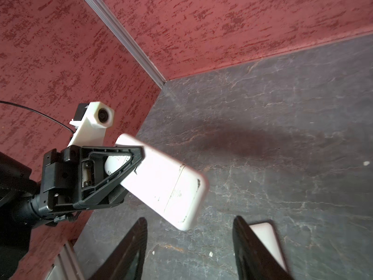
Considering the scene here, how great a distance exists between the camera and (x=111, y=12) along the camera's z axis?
1.946 ft

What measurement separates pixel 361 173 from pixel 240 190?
182 mm

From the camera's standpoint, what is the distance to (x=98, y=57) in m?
0.603

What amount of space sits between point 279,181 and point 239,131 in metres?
0.141

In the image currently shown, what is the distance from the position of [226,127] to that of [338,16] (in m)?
0.334

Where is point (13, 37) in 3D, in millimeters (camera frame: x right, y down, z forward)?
(-488, -273, 441)

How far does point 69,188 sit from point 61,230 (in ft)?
1.836

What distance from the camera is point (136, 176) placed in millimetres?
183

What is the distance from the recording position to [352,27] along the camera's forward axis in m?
0.350

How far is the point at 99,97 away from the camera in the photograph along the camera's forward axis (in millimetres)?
617

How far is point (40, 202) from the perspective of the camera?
6.38 inches

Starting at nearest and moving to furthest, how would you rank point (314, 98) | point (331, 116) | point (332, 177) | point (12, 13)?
point (332, 177) → point (331, 116) → point (314, 98) → point (12, 13)

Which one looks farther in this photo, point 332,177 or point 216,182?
point 216,182

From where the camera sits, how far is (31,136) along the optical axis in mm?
484

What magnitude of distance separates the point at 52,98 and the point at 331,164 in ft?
2.432

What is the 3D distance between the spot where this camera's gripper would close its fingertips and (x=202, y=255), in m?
0.263

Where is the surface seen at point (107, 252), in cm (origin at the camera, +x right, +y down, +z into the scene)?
(-21.8, 29.0, 44.4)

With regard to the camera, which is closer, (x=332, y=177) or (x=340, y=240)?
(x=340, y=240)

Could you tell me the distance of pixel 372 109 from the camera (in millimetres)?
263

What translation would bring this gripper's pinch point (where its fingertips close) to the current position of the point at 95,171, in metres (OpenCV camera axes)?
(-0.108, -0.013, 0.095)

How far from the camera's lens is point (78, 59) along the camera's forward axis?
557 mm

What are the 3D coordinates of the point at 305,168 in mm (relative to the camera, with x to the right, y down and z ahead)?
(210, 47, 277)

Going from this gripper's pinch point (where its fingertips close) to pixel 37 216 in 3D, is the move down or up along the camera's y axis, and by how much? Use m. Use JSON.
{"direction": "down", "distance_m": 0.040}

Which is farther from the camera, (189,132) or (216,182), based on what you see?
(189,132)

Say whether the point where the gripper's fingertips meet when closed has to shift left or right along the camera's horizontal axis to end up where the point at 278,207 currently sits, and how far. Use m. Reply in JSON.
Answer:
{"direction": "right", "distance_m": 0.159}

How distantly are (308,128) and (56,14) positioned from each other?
77.7cm

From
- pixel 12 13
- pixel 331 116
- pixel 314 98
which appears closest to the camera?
pixel 331 116
